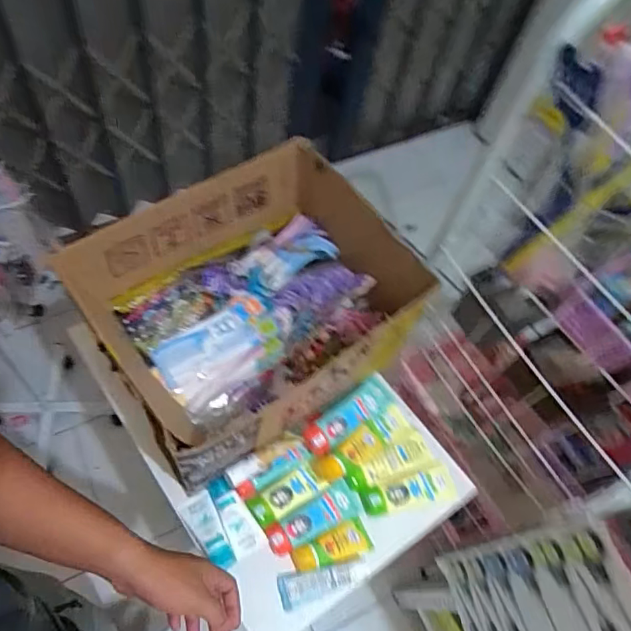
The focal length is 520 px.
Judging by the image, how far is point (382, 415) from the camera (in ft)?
2.706

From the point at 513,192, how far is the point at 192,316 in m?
0.476

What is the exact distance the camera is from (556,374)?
0.918m

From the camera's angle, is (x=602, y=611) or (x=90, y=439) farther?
(x=90, y=439)

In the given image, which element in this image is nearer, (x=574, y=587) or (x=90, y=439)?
(x=574, y=587)

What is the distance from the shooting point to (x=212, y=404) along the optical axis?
0.714 metres

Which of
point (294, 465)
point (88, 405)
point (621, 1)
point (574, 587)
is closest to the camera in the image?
point (621, 1)

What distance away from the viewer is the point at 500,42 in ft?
6.468

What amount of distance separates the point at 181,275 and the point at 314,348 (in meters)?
0.235

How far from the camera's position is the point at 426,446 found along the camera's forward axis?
827 mm

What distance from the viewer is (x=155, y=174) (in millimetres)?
1676

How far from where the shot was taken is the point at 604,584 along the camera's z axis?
1.957 ft

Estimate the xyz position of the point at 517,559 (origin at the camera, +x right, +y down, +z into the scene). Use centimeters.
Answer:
(28.1, 34.6, 74.2)

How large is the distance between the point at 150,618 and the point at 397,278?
3.428 ft

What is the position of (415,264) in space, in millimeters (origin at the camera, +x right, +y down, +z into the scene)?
(132, -66, 727)

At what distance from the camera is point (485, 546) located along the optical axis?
0.821m

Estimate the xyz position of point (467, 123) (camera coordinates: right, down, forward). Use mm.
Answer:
(566, -724, 2106)

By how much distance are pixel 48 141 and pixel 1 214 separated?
22.77 inches

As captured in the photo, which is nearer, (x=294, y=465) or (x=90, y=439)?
(x=294, y=465)

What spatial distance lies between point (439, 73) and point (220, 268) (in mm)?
1546

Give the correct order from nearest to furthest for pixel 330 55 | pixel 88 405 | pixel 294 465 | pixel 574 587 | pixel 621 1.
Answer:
pixel 621 1 < pixel 574 587 < pixel 294 465 < pixel 88 405 < pixel 330 55

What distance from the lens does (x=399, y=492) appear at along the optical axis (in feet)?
2.528

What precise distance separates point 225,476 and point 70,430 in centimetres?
89.3
